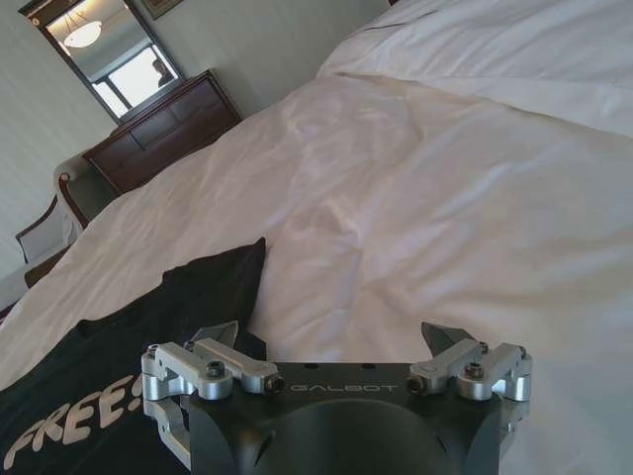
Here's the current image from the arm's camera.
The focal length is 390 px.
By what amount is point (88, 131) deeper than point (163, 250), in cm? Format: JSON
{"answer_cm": 257}
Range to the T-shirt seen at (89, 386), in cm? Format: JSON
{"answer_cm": 46}
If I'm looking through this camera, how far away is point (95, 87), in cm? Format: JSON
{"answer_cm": 314}
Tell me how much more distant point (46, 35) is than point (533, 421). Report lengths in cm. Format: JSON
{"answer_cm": 272}
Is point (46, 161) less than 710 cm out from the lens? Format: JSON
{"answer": true}
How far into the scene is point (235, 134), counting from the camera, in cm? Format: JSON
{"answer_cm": 140}
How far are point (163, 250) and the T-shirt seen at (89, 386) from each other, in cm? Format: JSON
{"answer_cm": 30}
